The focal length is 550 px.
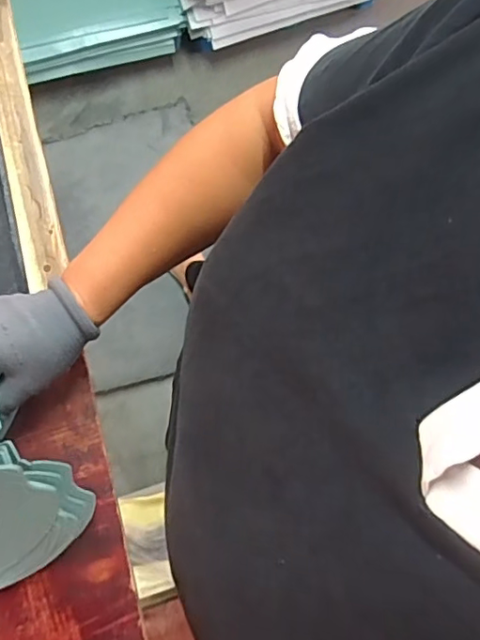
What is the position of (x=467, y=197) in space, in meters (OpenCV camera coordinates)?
(0.080, -0.047, 0.204)

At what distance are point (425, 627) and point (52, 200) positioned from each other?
39.1 centimetres

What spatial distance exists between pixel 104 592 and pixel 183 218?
0.27m

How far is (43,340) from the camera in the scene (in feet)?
1.17

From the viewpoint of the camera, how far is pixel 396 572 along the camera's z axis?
0.646 feet

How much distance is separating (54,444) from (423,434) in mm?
312

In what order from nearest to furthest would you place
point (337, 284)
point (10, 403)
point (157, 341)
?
point (337, 284) < point (10, 403) < point (157, 341)

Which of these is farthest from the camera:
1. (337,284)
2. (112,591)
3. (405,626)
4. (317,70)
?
(112,591)

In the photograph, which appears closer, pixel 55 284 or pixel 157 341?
pixel 55 284

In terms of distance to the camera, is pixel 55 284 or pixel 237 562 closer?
pixel 237 562

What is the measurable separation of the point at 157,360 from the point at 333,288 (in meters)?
1.13

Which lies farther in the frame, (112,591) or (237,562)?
(112,591)

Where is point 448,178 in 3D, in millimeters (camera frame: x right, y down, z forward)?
(77, -56, 210)

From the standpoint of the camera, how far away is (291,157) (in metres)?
0.26

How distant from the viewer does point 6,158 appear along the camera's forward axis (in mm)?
454

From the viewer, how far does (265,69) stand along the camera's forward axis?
1539 millimetres

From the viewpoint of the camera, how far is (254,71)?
1528mm

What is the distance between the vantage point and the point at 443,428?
0.631ft

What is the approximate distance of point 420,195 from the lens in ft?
0.71

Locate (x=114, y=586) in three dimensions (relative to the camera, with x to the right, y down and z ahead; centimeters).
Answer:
(-9.3, 18.0, 41.1)

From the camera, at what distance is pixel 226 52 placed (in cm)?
147.7

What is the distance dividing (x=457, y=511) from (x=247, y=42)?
1.54 metres

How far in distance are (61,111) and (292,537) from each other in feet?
4.85
